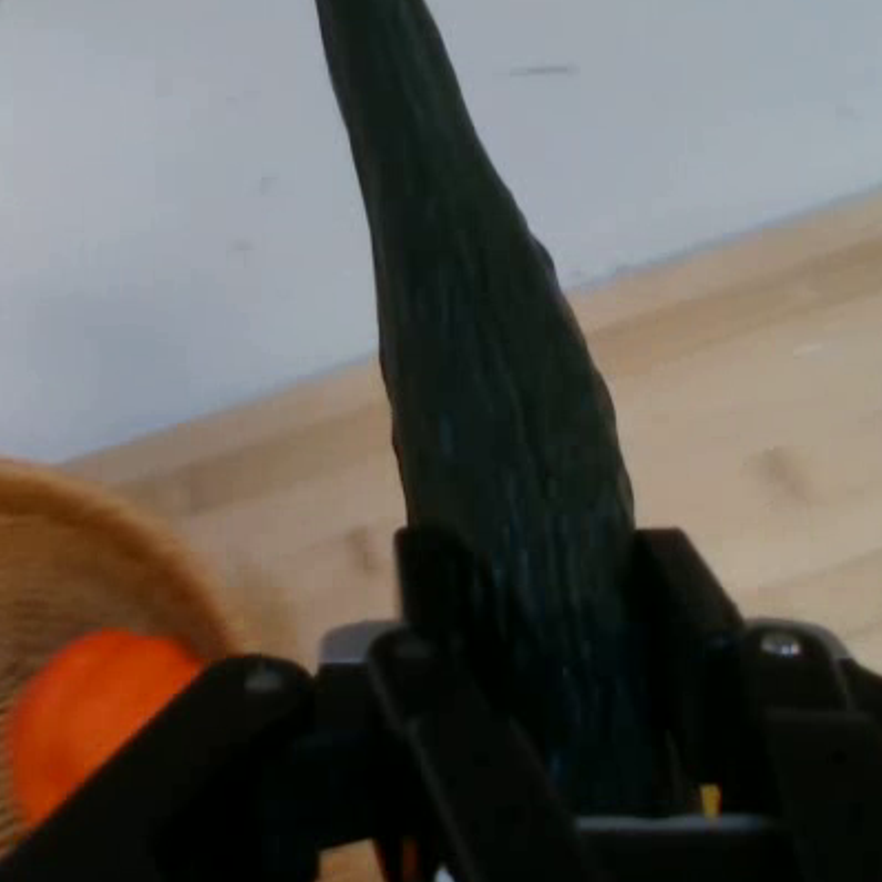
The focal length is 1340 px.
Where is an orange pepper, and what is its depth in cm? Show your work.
Position in the image: (111, 679)
Edges: (11, 772), (156, 638)
Size in pixels = √((156 - 11)² + (772 - 638)²) = 197 px
Real size ≈ 5.8 cm
Distance from the camera = focal length · real size / size in pixels = 1340 · 5.8 / 197 = 39.5 cm
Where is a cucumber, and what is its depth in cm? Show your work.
Position in the image: (501, 406)
Edges: (385, 375), (580, 336)
Size in pixels = √((580 - 385)² + (375 - 336)²) = 199 px
Real size ≈ 2.7 cm
Distance from the camera = focal length · real size / size in pixels = 1340 · 2.7 / 199 = 18.2 cm
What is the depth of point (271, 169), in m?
0.630
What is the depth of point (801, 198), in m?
0.567
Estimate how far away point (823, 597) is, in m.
0.459
